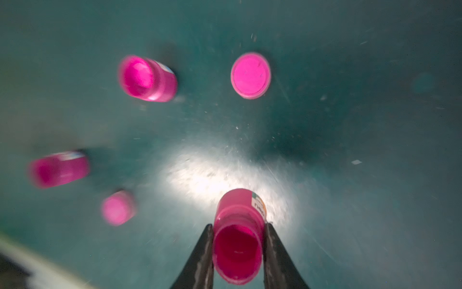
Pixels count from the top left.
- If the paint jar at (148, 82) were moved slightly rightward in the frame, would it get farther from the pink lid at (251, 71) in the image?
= no
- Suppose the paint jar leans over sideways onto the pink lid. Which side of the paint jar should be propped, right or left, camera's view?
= right
